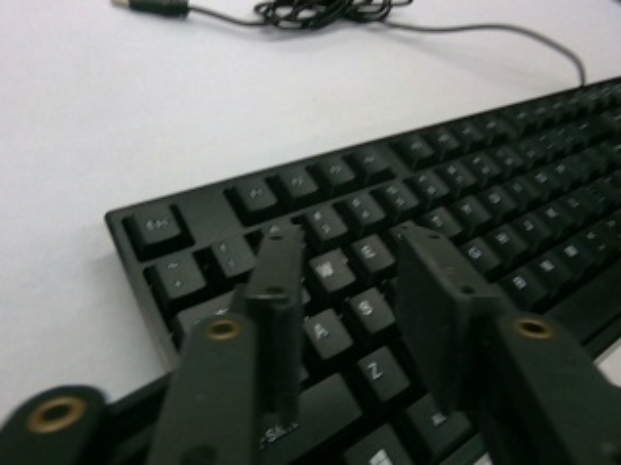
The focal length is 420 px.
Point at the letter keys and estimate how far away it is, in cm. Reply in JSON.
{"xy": [362, 309], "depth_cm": 14.5}
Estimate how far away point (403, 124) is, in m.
0.241
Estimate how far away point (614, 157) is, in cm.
24.1
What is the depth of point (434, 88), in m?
0.274
